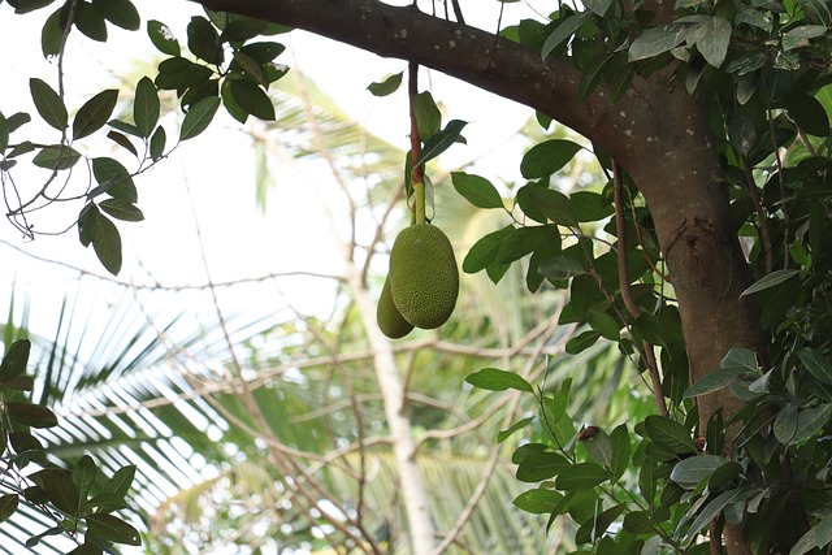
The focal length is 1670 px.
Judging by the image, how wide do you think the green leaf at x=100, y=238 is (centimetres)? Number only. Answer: 6.6
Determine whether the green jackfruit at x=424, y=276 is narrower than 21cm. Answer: Yes.
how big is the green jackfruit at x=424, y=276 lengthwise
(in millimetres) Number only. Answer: 184
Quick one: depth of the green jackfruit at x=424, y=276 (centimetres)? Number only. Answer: 290.8
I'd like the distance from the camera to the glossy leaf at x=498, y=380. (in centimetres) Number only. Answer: 312.8
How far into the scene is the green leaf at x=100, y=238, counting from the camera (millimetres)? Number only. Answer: 3050
